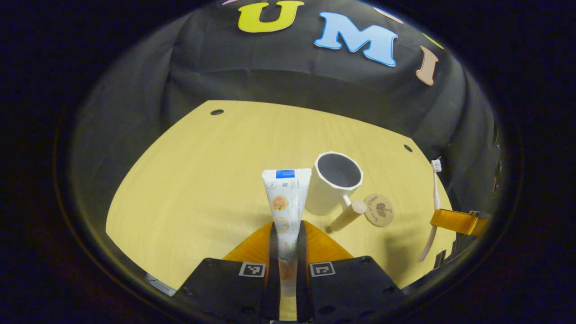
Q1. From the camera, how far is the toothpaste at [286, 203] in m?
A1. The depth of the toothpaste at [286, 203] is 0.108 metres.

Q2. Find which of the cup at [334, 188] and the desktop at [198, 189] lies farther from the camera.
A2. From the camera's viewpoint, the farther of the cup at [334, 188] and the desktop at [198, 189] is the desktop.

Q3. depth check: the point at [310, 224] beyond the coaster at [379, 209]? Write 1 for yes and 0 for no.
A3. 0

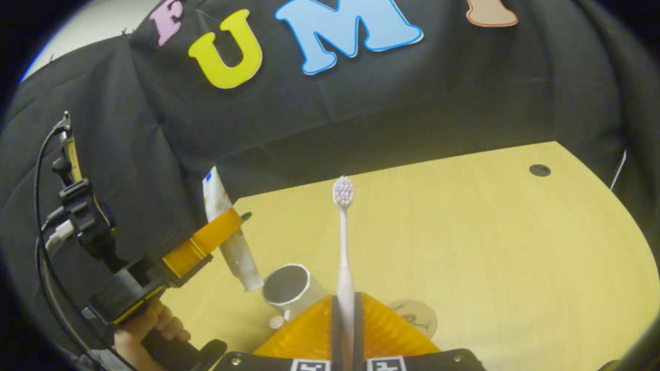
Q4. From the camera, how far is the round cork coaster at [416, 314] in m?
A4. The depth of the round cork coaster at [416, 314] is 0.230 metres.

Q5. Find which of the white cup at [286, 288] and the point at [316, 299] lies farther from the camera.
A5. From the camera's viewpoint, the farther of the white cup at [286, 288] and the point at [316, 299] is the white cup at [286, 288].

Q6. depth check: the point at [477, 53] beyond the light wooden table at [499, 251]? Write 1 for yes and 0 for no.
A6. 1

